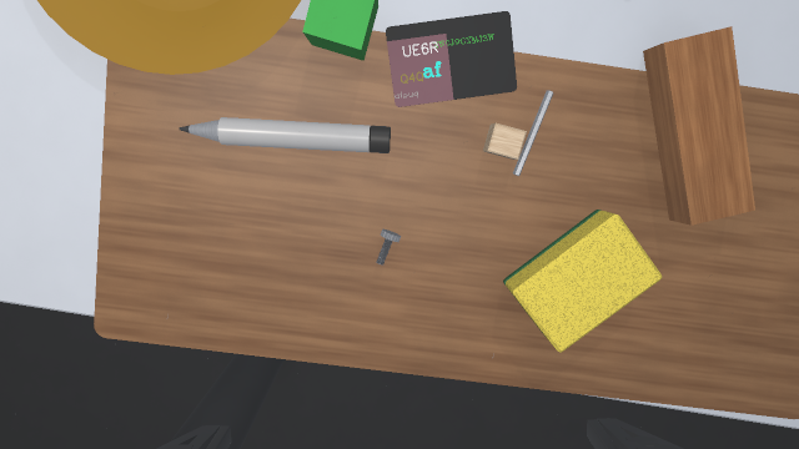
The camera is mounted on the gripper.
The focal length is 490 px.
Q: Which way, and how far, should the hand shift sideways to be centered on the marker?
A: left 7.3 centimeters
Q: left/right distance from the fingertips to the block at pixel (504, 141)
A: right 6.7 centimeters
Q: Is the cube at pixel (341, 25) on the gripper's right or left side?
A: left
Q: Tell me how the hand must move, in its own frame, to be at the driver bit.
A: right 9.0 centimeters; up 8.0 centimeters; forward 23.9 centimeters
Q: What distance along the pointing axis separates the jaws from the card?
A: ~24.1 centimeters
Q: In the gripper's own frame, what's the up/down move from the current aim to the point at (553, 141)?
A: up 7.4 centimeters
Q: what's the forward distance to the marker from the fingertips along the gripper's pointing direction
A: ~22.0 centimeters
